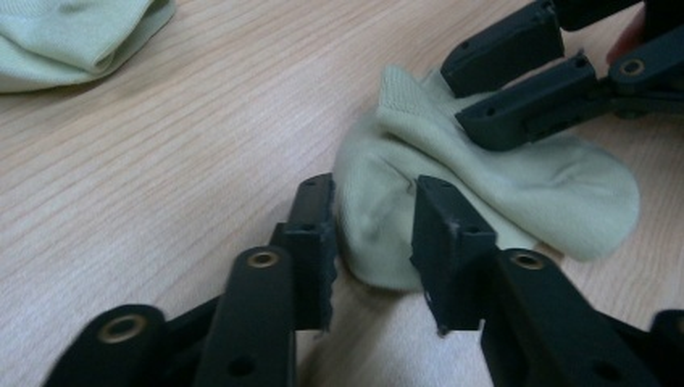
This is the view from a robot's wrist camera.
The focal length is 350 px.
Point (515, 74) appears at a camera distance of 128mm.
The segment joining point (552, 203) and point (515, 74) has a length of 56mm.
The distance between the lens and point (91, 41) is 111mm.
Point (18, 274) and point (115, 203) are 28mm apart.
